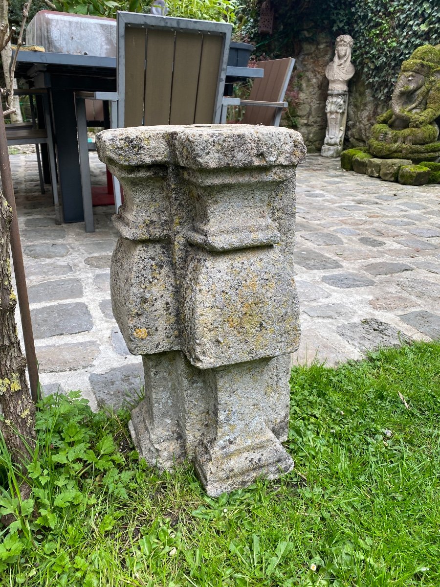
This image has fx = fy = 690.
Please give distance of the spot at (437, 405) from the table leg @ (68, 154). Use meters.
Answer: About 2.008 meters
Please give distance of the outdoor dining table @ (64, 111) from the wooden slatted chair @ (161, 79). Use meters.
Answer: About 0.618 meters
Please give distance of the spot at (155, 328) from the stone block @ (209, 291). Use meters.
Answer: About 0.178 meters
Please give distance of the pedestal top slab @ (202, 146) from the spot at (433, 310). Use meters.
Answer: About 1.290 meters
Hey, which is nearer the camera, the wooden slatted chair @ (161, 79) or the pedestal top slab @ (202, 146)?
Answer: The pedestal top slab
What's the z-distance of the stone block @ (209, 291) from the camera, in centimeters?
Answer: About 156.3 centimeters
